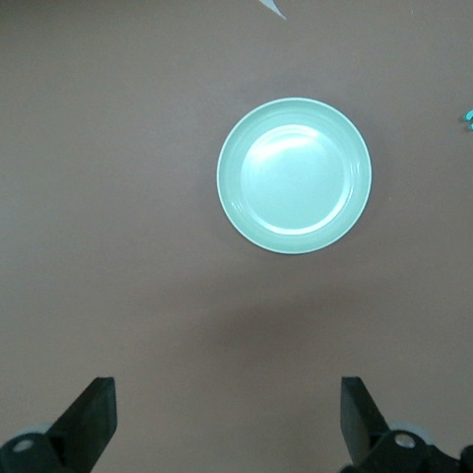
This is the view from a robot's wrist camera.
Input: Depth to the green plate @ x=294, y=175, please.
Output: Estimated at 50.5 cm.
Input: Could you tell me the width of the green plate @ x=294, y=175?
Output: Roughly 19.9 cm.
